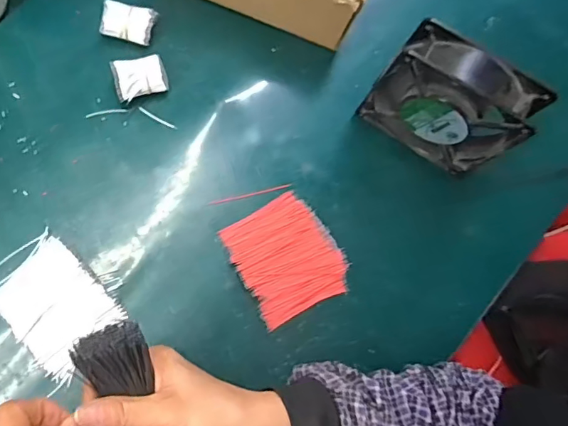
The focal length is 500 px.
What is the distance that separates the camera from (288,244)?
18.98 inches

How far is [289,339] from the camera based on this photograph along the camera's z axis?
46.7 cm

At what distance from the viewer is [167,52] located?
1.681ft

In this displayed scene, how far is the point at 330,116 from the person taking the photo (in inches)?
20.87

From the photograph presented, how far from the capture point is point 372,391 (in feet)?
1.224

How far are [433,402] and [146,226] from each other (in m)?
0.285

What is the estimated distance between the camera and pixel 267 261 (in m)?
0.474

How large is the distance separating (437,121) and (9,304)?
41.8 centimetres

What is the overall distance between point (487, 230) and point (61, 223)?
41.7 centimetres

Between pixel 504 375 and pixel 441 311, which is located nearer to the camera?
pixel 441 311

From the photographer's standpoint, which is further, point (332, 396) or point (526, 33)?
point (526, 33)

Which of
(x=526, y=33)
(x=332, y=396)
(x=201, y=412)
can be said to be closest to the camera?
(x=201, y=412)

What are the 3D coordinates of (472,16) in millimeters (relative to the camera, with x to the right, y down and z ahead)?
(205, -221, 629)

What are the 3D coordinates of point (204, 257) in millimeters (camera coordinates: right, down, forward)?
(-80, 44, 477)

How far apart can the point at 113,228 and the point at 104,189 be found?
0.132ft

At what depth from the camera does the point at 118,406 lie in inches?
11.69

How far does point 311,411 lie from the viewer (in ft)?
1.143

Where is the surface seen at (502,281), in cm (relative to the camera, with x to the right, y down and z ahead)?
(20.1, 6.8, 52.6)

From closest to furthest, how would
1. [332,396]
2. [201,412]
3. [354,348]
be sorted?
[201,412] → [332,396] → [354,348]

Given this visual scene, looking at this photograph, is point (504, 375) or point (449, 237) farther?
point (504, 375)

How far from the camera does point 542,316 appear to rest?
0.734 metres

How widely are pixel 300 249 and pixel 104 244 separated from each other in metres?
0.187

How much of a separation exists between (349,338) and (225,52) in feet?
1.024
